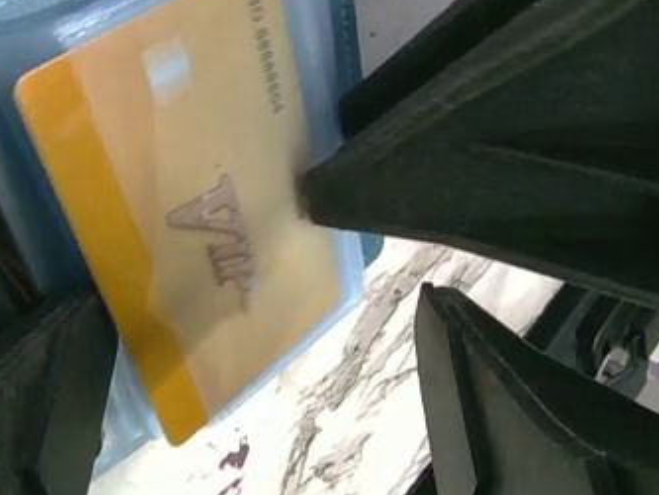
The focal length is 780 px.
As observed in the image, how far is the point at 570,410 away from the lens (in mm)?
87

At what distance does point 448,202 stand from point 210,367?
0.202 feet

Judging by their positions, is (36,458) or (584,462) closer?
(584,462)

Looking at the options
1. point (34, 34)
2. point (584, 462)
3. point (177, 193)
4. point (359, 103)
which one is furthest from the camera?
point (359, 103)

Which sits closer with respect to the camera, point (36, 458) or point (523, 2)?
point (36, 458)

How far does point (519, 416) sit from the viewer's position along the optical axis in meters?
0.087

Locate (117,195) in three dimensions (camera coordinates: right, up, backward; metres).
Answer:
(-0.038, 0.009, -0.136)

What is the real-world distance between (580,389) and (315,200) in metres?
0.077

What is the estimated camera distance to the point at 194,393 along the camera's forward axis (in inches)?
6.56

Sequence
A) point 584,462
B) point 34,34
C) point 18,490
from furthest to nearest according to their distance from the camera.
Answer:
point 34,34 > point 18,490 > point 584,462

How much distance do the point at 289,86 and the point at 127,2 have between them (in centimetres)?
4.0

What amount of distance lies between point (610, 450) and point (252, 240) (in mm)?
103

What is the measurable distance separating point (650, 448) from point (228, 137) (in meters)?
0.100

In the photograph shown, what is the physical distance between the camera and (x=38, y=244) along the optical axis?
138mm

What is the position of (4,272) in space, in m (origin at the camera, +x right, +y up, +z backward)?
(-0.057, -0.004, -0.135)

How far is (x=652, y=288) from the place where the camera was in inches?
5.62

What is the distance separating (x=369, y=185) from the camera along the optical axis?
6.05 inches

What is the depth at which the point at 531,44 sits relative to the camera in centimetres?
12.5

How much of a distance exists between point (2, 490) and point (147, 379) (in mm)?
61

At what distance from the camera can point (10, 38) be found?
12.2 centimetres

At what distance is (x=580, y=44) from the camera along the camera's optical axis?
0.126m

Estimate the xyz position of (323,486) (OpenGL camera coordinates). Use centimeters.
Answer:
(-0.2, -7.4, -24.5)

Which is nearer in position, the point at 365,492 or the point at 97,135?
the point at 97,135
